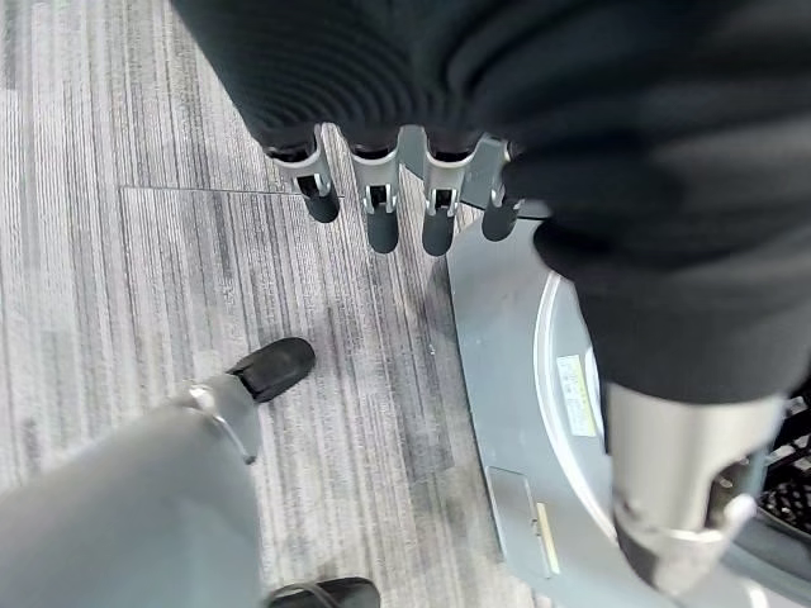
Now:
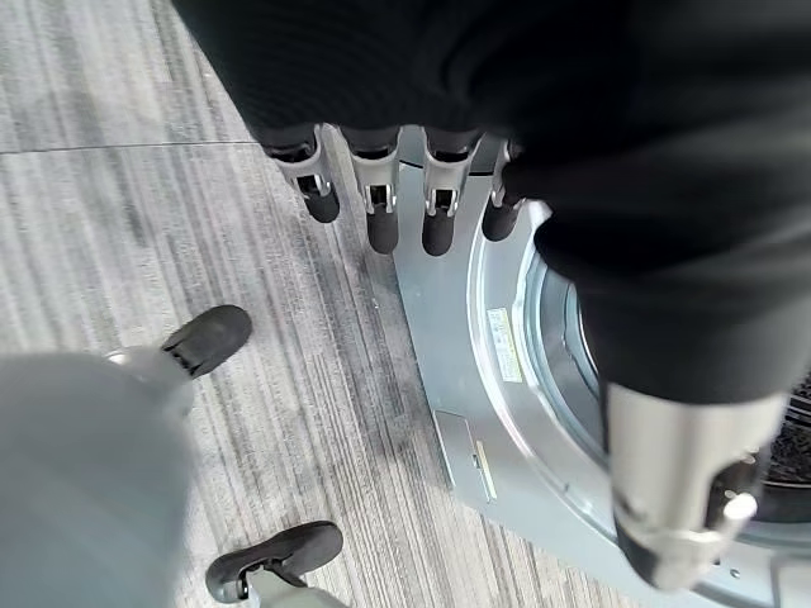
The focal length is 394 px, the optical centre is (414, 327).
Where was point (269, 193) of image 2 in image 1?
[344, 240]
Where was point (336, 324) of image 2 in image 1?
[392, 366]
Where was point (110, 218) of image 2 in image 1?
[204, 250]
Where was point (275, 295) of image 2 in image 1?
[338, 332]
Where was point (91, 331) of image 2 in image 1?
[169, 349]
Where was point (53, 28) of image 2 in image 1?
[182, 89]
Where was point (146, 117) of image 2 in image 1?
[249, 168]
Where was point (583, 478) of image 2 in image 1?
hidden
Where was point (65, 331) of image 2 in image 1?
[146, 347]
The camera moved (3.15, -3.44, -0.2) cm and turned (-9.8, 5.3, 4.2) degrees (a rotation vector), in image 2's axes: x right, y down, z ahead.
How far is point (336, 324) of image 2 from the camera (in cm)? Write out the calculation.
Match in image 1: (392, 366)
Lens distortion: small
With the camera's turn undone = (392, 366) rotated by (9.8, -5.3, -4.2) degrees = (356, 301)
Parallax in y = 301 - 324 = -23 px
Pixels from centre = 301 - 327 = -26 px
Depth = (focal length * move down - pixels from centre * move ahead) / parallax = (394 * (-3.44) - (-26) * (-0.2)) / (-23) = (-1355.36 - 5.2) / (-23) = -1360.56 / (-23) = 59.2 cm
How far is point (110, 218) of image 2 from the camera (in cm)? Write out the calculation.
Match in image 1: (204, 250)
Lens distortion: small
With the camera's turn undone = (204, 250) rotated by (9.8, -5.3, -4.2) degrees = (134, 189)
Parallax in y = 189 - 218 = -29 px
Pixels from centre = 189 - 327 = -138 px
Depth = (focal length * move down - pixels from centre * move ahead) / parallax = (394 * (-3.44) - (-138) * (-0.2)) / (-29) = (-1355.36 - 27.6) / (-29) = -1382.96 / (-29) = 47.7 cm
